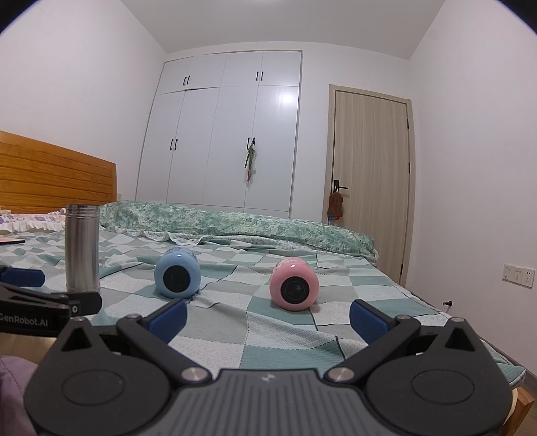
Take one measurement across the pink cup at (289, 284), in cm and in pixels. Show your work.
Real span ≈ 7.8 cm
Endpoints: (269, 284), (318, 284)
Span in pixels = 318 - 269 = 49 px
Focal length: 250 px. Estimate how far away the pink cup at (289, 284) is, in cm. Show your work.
Depth = focal length × real span / span in pixels = 250 × 7.8 / 49 = 39.8 cm
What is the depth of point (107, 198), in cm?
190.4
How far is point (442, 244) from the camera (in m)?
1.654
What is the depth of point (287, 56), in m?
2.173
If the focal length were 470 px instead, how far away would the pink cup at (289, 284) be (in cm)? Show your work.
Depth = focal length × real span / span in pixels = 470 × 7.8 / 49 = 74.8 cm
